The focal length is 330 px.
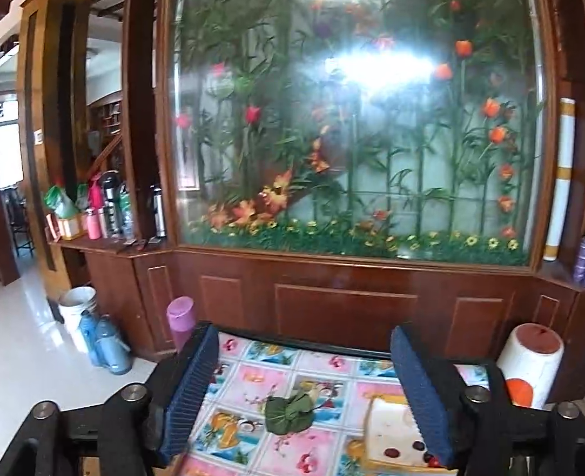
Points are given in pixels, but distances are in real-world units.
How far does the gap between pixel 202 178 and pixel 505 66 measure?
152.9 cm

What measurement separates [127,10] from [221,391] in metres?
1.81

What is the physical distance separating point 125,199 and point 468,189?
182.5 cm

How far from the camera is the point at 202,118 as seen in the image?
1.49 m

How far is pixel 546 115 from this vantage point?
1.06 meters

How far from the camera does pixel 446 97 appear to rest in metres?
1.20

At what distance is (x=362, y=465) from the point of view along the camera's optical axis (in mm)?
502

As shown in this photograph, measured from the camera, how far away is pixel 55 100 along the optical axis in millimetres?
1657

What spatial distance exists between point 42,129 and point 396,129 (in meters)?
2.09

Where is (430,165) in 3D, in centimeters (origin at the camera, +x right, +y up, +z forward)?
(59.6, 31.6, 132.4)

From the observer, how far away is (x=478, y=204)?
1.33m

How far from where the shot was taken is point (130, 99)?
1.49 metres

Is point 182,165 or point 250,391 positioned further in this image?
point 182,165

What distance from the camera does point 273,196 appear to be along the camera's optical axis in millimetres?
1502

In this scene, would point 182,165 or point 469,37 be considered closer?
point 469,37

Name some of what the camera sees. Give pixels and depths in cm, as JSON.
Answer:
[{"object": "yellow box", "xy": [390, 440], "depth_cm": 55.0}, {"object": "table", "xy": [347, 412], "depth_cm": 63.8}]

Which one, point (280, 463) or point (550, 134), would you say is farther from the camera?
point (550, 134)

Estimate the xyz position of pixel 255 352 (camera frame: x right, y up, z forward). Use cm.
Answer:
(-9.7, -29.8, 82.5)
